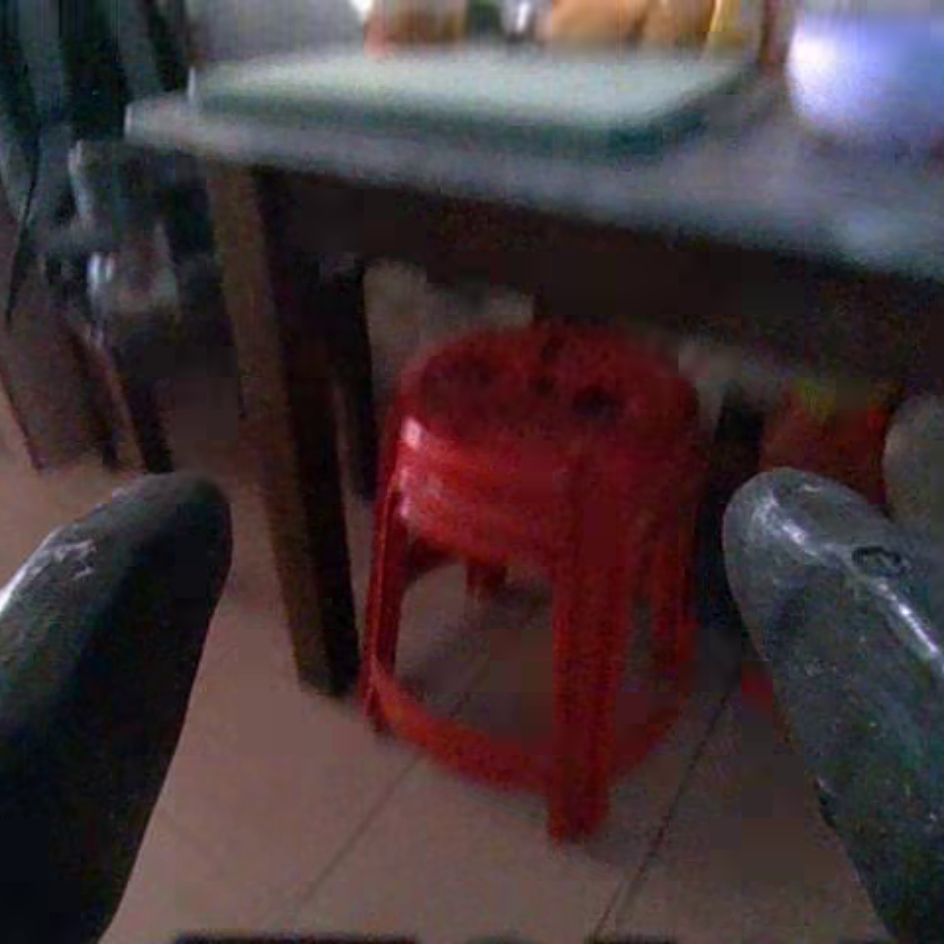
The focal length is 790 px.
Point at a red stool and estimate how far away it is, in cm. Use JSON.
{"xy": [541, 447], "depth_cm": 63.5}
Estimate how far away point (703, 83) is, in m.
0.53
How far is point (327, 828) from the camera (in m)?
0.85
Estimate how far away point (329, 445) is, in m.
0.79
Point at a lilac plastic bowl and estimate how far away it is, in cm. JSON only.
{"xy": [880, 79], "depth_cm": 41.4}
